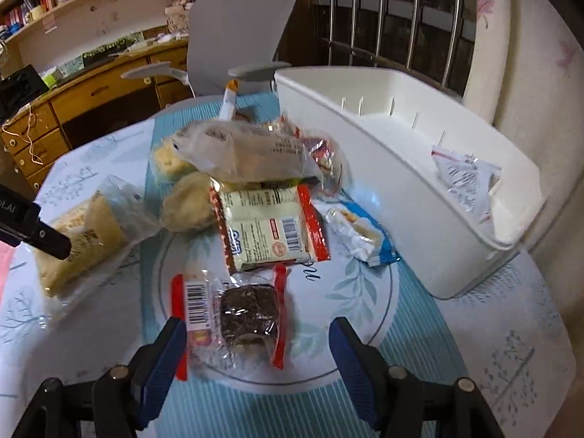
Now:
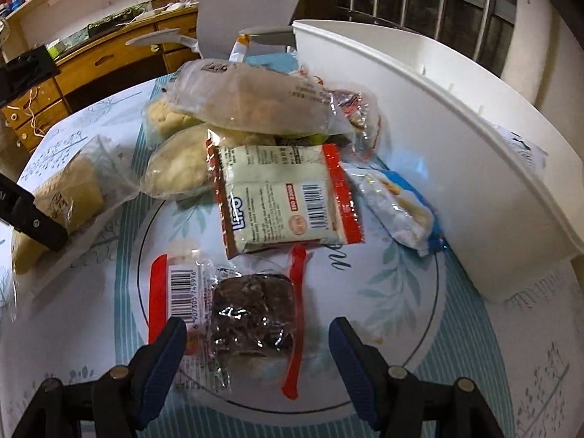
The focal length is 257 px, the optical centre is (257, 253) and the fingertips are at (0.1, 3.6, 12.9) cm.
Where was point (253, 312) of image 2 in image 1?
[249, 310]
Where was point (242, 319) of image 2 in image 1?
[242, 315]
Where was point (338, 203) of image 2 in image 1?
[309, 231]
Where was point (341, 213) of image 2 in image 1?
[312, 239]
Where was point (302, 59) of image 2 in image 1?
[283, 106]
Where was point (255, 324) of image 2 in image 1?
[251, 318]
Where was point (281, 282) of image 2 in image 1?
[268, 289]
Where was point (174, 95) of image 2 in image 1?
[185, 153]
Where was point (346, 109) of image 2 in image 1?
[317, 154]
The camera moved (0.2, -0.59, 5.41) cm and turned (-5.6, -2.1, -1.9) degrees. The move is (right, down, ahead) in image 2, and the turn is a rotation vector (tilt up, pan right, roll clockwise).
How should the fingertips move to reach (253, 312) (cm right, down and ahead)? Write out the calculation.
Match in image 1: (249, 310)
Lens distortion: small
With the camera's turn undone = (249, 310) rotated by (5.6, 2.1, 1.9) degrees = (257, 284)
Parallax in y = 284 - 312 = -28 px
Pixels from centre = 284 - 253 = 31 px
Depth = (focal length * move down - pixels from centre * move ahead) / parallax = (257 * (-0.59) - 31 * 5.41) / (-28) = (-151.63 - 167.71) / (-28) = -319.34 / (-28) = 11.4 cm
Right of the camera = (x - centre x) * depth / focal length = (253 - 257) * 11.4 / 257 = -0.2 cm
Down from the camera = (y - centre y) * depth / focal length = (312 - 253) * 11.4 / 257 = 2.6 cm
Offset = (right, down, depth) - fingertips = (-0.2, 2.6, 11.4) - (0.1, 3.6, 12.9) = (-0.3, -1.0, -1.5) cm
Would closing now pinch that exact spot? maybe
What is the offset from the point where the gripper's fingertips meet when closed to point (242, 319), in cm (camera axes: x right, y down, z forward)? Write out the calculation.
Match in image 1: (242, 315)
Lens distortion: small
With the camera's turn undone = (242, 315) rotated by (5.6, 2.1, 1.9) degrees = (250, 289)
Parallax in y = 289 - 319 = -30 px
Pixels from centre = 289 - 253 = 36 px
Depth = (focal length * move down - pixels from centre * move ahead) / parallax = (257 * (-0.59) - 36 * 5.41) / (-30) = (-151.63 - 194.76) / (-30) = -346.39 / (-30) = 11.5 cm
Right of the camera = (x - centre x) * depth / focal length = (242 - 257) * 11.5 / 257 = -0.7 cm
Down from the camera = (y - centre y) * depth / focal length = (319 - 253) * 11.5 / 257 = 3.0 cm
Offset = (right, down, depth) - fingertips = (-0.7, 3.0, 11.5) - (0.1, 3.6, 12.9) = (-0.8, -0.6, -1.4) cm
Would closing now pinch that exact spot? yes
